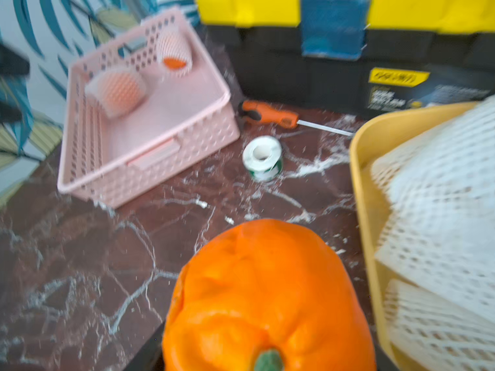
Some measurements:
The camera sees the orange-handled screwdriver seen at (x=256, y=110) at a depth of 342 millimetres.
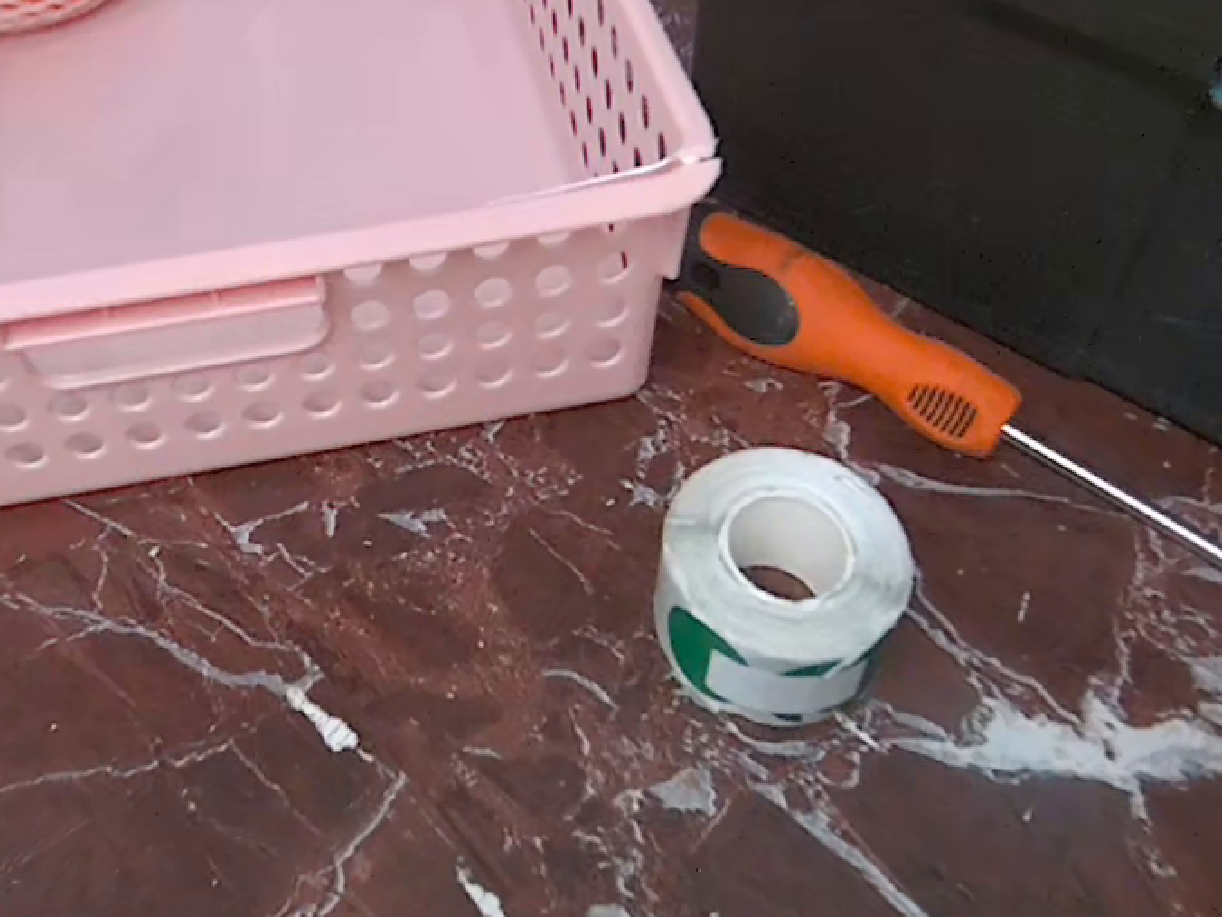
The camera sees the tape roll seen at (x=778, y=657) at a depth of 257 millimetres.
